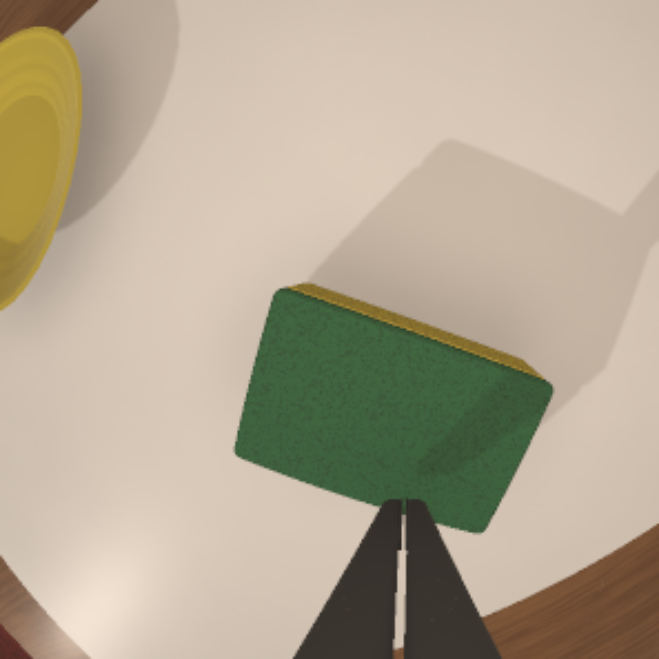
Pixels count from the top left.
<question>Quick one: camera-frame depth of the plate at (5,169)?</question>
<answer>7.0 inches or so.</answer>
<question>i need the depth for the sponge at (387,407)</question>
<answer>About 5.0 inches from the camera.</answer>
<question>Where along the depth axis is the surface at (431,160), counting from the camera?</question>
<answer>Roughly 5.8 inches from the viewpoint.</answer>
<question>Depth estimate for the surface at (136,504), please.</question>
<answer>Its depth is about 7.8 inches.</answer>
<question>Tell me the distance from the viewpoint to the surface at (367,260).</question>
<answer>Approximately 6.2 inches.</answer>
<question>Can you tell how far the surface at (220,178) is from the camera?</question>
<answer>It's about 6.4 inches away.</answer>
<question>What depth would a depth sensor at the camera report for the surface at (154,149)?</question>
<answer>6.5 inches.</answer>
